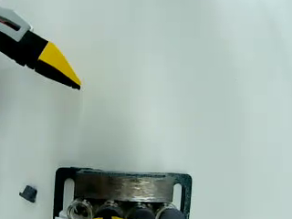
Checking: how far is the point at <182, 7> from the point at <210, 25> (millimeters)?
Roughly 48mm in a straight line.
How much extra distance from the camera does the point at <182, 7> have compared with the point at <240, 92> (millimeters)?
Approximately 35mm.
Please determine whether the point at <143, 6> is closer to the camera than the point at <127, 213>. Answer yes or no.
No.
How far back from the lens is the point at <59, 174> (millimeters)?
It's 170mm away.
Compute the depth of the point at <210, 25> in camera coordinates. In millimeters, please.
About 261mm from the camera.
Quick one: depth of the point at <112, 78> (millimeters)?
215mm, roughly.
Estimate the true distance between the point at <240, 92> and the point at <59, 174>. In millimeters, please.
Just about 234mm.
